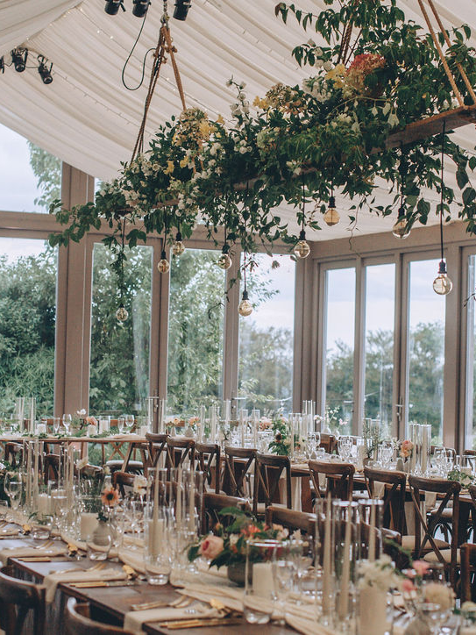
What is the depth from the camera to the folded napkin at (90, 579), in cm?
345.7
